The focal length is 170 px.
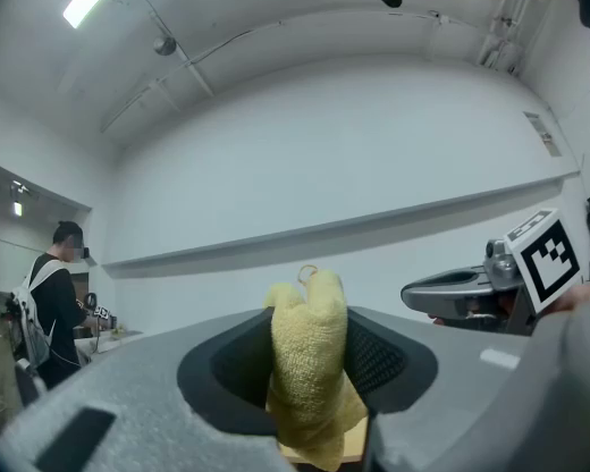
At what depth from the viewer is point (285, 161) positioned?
97.0cm

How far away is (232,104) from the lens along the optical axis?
1252mm

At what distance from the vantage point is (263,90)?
1.194 m

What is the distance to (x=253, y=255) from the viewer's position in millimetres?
1083

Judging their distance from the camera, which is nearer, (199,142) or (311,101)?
(311,101)

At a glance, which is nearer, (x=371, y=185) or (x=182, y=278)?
(x=371, y=185)

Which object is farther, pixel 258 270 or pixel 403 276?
pixel 258 270

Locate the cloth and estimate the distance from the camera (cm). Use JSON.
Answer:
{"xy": [308, 374], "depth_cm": 9.1}

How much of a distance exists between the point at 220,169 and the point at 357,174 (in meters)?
0.905

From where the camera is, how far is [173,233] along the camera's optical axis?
1112mm

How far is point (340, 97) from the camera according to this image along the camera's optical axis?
0.976 m

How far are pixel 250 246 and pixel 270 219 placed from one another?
287mm

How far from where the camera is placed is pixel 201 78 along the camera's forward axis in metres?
1.150

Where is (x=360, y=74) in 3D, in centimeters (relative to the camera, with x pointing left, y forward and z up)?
(-51.0, 99.2, 131.3)

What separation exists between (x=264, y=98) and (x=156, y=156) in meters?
1.269

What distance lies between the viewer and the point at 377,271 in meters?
0.880

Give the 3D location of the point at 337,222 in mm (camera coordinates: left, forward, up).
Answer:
(-222, 873, 68)

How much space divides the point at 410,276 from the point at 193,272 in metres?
1.438
